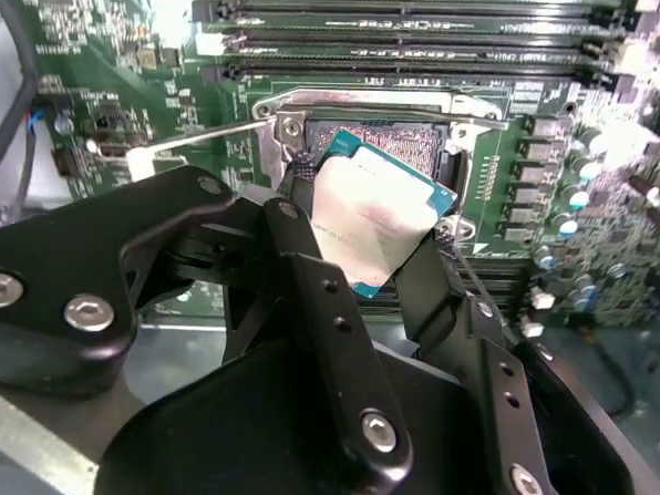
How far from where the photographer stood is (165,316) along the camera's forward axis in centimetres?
25.2

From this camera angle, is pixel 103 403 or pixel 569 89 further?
pixel 569 89

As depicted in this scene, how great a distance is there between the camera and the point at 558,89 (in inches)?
6.84

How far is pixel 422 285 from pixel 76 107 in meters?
0.161

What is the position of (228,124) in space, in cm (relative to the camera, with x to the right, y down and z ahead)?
(-4.2, -5.1, 18.3)

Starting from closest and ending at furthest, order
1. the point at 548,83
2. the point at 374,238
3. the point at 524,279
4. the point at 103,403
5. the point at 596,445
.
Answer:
the point at 103,403, the point at 596,445, the point at 374,238, the point at 548,83, the point at 524,279

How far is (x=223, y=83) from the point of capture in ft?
0.582

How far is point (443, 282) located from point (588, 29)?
11.2 cm

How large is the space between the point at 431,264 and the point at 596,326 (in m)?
0.161

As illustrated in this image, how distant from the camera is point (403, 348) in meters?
0.251

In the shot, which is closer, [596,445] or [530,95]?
[596,445]

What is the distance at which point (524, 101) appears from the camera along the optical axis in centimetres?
17.7

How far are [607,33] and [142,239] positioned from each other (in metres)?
0.170

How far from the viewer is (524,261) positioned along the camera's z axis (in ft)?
0.723

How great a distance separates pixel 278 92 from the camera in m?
0.178

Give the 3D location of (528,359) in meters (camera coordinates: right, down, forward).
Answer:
(0.050, 0.028, 0.109)

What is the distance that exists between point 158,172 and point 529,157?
0.163 m

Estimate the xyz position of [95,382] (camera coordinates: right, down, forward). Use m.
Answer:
(-0.032, 0.019, 0.060)

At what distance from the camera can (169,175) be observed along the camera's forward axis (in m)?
0.099

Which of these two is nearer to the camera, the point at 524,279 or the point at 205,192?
the point at 205,192

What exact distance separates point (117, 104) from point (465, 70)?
143 millimetres

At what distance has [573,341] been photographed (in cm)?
23.9

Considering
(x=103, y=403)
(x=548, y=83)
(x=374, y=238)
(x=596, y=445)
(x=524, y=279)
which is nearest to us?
(x=103, y=403)
